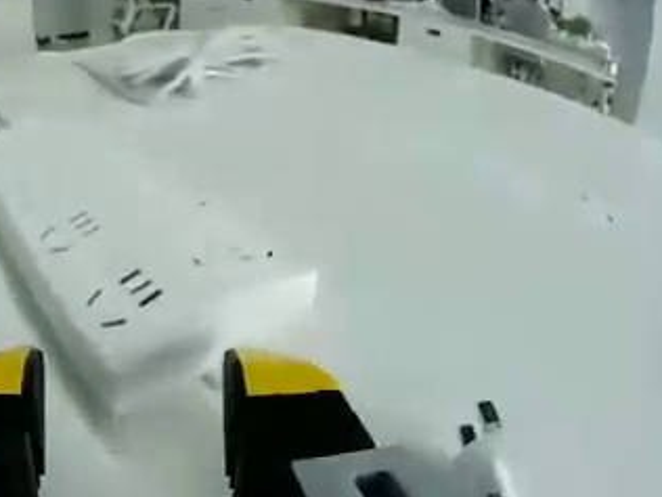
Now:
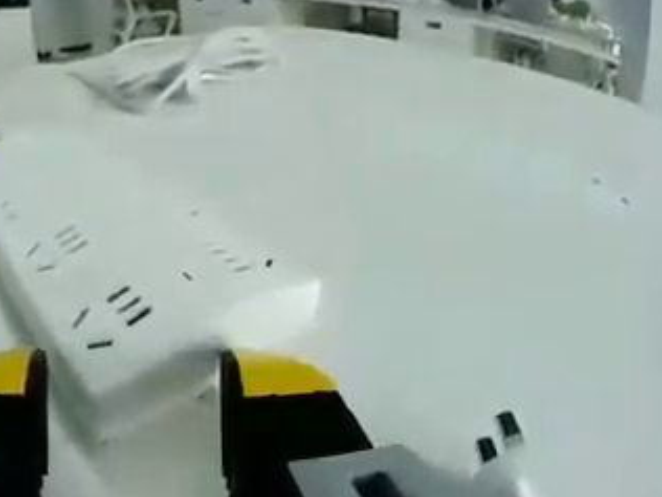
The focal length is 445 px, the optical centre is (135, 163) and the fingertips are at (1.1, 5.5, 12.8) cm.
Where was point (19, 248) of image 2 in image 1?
[34, 230]
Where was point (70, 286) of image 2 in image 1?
[83, 267]
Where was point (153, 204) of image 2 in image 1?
[160, 193]
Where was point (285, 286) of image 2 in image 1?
[285, 276]
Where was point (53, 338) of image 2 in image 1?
[66, 316]
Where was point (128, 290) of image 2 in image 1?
[139, 273]
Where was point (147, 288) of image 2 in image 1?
[157, 272]
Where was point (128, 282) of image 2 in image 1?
[139, 265]
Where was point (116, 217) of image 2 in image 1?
[125, 204]
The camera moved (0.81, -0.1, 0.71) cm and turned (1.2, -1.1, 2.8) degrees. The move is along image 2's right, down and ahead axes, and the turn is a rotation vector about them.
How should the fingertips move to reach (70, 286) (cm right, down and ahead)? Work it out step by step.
In image 1: (83, 267)
Lens distortion: small
With the camera's turn undone = (83, 267) rotated by (-1.2, 1.1, -2.8) degrees = (97, 279)
Disparity in x = 97 - 70 = 27 px
Pixels from centre = 97 - 135 = -38 px
Depth = (focal length * move right - pixels from centre * move ahead) / disparity = (445 * 0.81 - (-38) * 0.71) / 27 = (360.45 - (-26.98)) / 27 = 387.43 / 27 = 14.3 cm
Right of the camera ~ -2.2 cm
Down from the camera ~ 4.1 cm
Offset = (right, down, depth) - fingertips = (-2.2, 4.1, 14.3) - (1.1, 5.5, 12.8) = (-3.3, -1.4, 1.5) cm
Between the fingers? no
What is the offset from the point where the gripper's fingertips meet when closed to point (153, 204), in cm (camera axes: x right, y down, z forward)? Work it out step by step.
In image 1: (160, 193)
Lens distortion: small
With the camera's turn undone = (160, 193) rotated by (-1.2, 1.1, -2.8) degrees = (170, 201)
Disparity in x = 170 - 153 = 17 px
Pixels from centre = 170 - 135 = 35 px
Depth = (focal length * move right - pixels from centre * move ahead) / disparity = (445 * 0.81 - 35 * 0.71) / 17 = (360.45 - 24.85) / 17 = 335.6 / 17 = 19.7 cm
Right of the camera = (x - centre x) * depth / focal length = (153 - 135) * 19.7 / 445 = 0.8 cm
Down from the camera = (y - centre y) * depth / focal length = (204 - 163) * 19.7 / 445 = 1.8 cm
Offset = (right, down, depth) - fingertips = (0.8, 1.8, 19.7) - (1.1, 5.5, 12.8) = (-0.3, -3.7, 6.9) cm
Between the fingers? no
